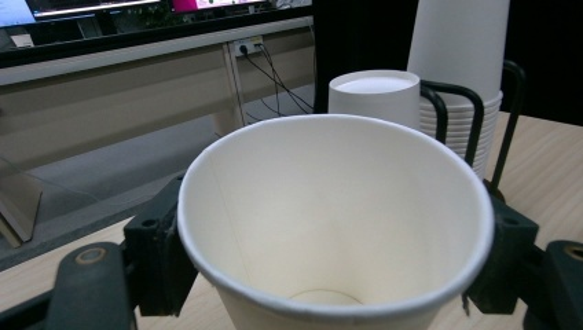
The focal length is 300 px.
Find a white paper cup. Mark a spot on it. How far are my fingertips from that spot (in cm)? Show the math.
Where the fingertips would meet: pixel (318, 182), depth: about 11.2 cm
White paper cup: pixel (337, 217), depth: about 10.3 cm
Ahead = object depth - fingertip depth = 10.3 - 11.2 = -0.9 cm
Right of the fingertips: about 0.6 cm
Down from the fingertips: about 1.2 cm
Total distance = sqrt(ahead^2 + right^2 + down^2) = sqrt((-0.9)^2 + 0.6^2 + 1.2^2) = 1.6 cm
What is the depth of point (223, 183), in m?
0.09
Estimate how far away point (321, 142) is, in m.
0.09
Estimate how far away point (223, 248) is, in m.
0.09
